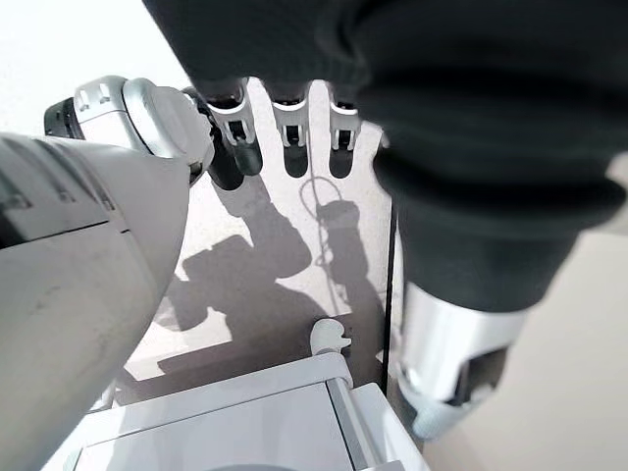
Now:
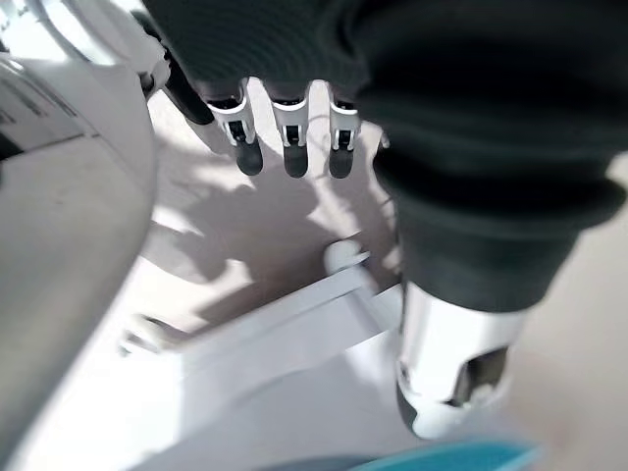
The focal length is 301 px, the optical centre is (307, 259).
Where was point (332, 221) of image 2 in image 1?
[322, 294]
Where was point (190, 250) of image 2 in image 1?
[174, 295]
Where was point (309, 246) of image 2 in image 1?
[296, 318]
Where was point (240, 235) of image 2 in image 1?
[229, 291]
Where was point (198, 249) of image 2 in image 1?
[183, 296]
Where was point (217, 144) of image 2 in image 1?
[231, 204]
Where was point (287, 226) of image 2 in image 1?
[278, 291]
